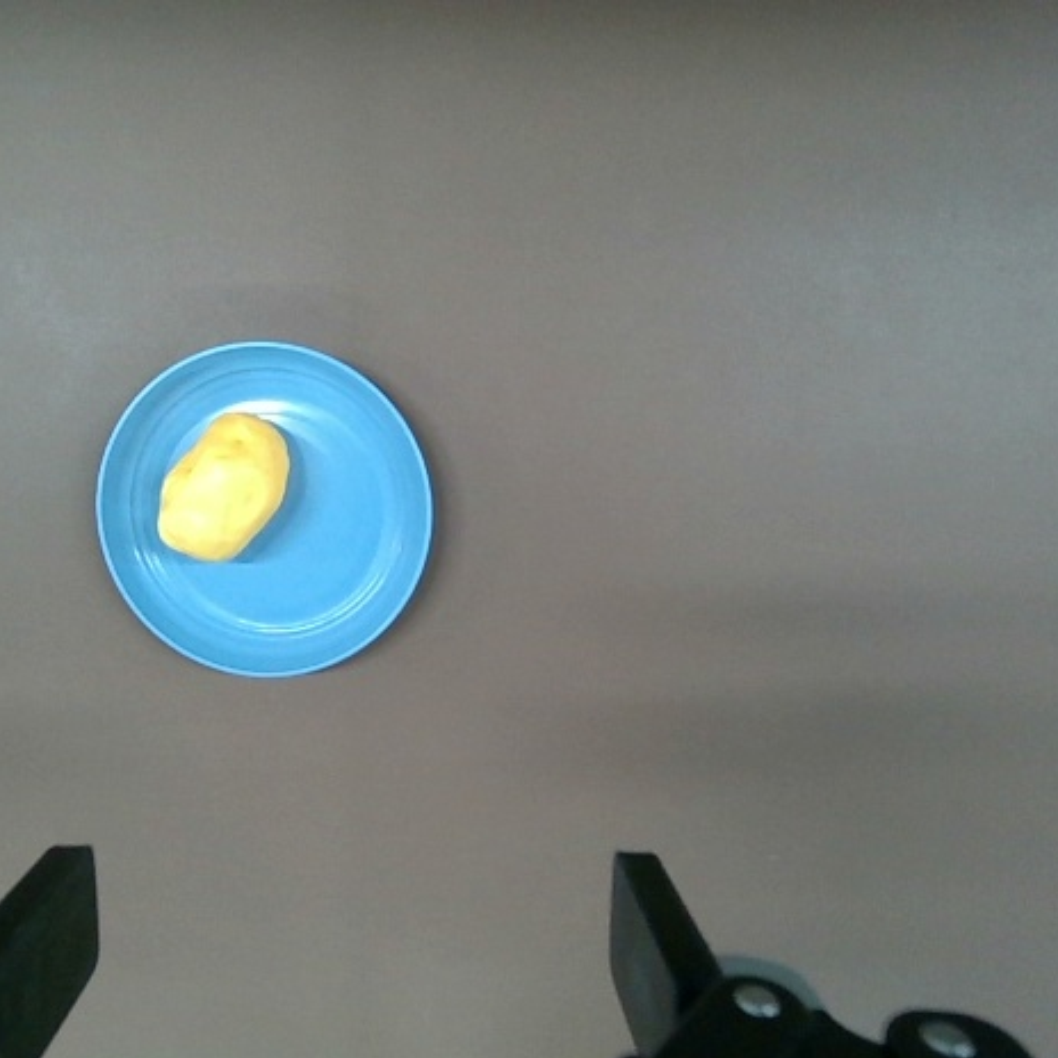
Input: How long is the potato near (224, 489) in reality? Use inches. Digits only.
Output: 3.5
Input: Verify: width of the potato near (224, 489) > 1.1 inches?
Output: yes
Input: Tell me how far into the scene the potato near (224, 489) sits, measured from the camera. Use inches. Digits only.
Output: 19.2
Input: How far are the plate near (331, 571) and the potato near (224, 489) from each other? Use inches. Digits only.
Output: 3.5
